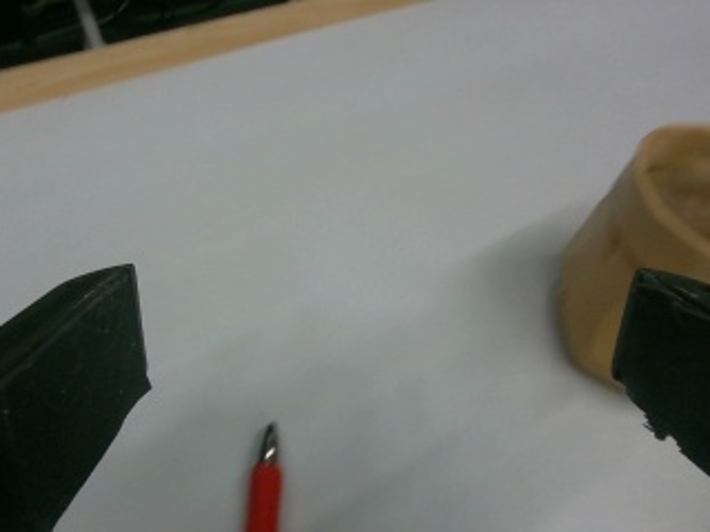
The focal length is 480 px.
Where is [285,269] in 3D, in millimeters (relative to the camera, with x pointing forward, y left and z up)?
(231, 34, -2)

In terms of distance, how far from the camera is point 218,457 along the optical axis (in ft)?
0.571

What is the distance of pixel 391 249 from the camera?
0.799ft

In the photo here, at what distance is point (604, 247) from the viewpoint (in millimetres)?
183

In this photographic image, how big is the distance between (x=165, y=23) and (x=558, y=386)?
76.62 inches

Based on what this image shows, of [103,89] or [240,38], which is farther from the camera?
[240,38]

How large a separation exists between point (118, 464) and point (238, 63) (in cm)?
28.6

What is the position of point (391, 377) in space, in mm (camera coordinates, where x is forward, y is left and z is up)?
(199, -15, -46)

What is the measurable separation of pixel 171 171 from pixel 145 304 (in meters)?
0.092

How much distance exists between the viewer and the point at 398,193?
270 millimetres

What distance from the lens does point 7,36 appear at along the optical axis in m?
1.394

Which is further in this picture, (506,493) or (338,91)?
(338,91)

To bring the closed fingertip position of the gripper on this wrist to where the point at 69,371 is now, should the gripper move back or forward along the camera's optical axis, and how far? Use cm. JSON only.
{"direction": "back", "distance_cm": 4.8}

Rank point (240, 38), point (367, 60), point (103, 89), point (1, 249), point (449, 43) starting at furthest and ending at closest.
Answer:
point (240, 38), point (449, 43), point (367, 60), point (103, 89), point (1, 249)

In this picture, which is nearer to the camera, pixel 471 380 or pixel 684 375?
pixel 684 375

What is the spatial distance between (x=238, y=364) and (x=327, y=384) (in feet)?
0.124

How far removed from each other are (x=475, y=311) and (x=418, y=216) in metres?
0.064

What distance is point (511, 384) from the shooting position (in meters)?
0.200

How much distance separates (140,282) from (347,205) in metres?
0.112

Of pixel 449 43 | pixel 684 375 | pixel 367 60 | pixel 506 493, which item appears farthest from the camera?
pixel 449 43

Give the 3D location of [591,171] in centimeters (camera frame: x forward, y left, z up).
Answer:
(29.3, -14.0, 5.6)

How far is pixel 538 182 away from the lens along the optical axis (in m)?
0.283

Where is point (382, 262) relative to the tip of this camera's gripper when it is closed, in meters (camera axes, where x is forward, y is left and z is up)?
(0.124, -0.009, 0.009)

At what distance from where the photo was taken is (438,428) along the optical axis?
187 mm

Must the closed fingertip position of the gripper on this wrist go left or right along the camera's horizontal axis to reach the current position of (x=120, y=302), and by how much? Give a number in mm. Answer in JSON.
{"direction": "left", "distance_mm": 43}

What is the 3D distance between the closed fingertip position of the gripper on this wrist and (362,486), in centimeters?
9.1

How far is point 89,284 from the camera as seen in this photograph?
0.076m
